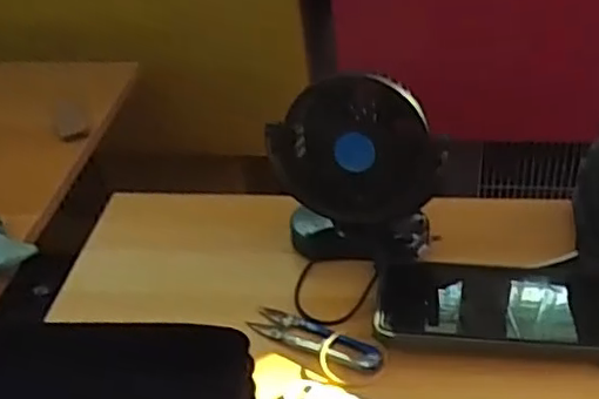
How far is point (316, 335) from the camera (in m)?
0.485
